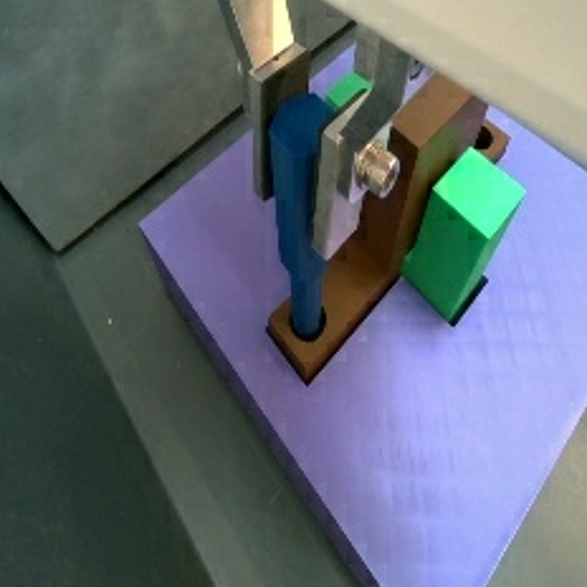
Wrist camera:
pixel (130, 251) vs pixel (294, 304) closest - pixel (294, 304)
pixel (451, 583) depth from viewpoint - 16.9 cm
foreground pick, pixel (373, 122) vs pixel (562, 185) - pixel (373, 122)
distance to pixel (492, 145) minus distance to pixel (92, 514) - 8.2 cm
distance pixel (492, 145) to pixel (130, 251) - 26.5 cm
